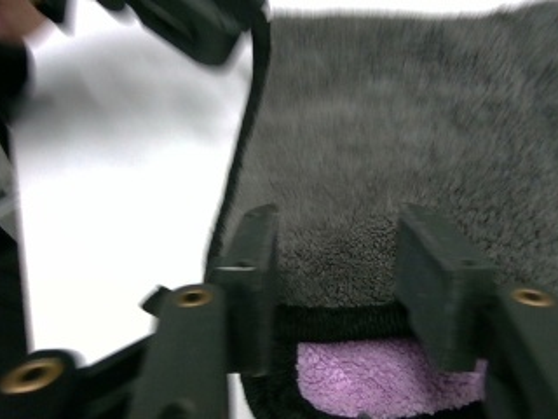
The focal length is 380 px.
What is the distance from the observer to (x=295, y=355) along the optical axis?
9.0 centimetres

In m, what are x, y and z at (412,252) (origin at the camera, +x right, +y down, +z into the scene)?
(0.030, 0.009, 0.082)

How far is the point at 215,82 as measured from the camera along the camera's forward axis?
0.218m

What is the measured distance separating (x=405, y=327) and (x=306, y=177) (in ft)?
0.232

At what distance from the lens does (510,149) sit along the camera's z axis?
0.134 metres

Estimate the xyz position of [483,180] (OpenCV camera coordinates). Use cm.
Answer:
(7.0, -1.0, 12.5)

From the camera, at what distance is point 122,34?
0.918 feet

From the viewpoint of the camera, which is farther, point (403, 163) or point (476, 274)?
point (403, 163)

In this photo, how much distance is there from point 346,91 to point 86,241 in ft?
0.454

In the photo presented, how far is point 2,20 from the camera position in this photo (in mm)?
180

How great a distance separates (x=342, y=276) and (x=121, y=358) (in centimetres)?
5.6

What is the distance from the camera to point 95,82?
0.818 ft

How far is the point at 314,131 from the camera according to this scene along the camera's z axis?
0.168 meters

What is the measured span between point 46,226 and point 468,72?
21.0cm

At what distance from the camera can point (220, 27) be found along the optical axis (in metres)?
0.149

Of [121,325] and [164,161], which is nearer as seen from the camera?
[121,325]

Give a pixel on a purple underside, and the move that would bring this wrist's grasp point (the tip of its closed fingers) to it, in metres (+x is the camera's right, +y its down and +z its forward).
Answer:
[354,370], offset (0.001, 0.031, -0.025)

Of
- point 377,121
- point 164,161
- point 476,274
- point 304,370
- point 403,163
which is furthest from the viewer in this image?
point 164,161
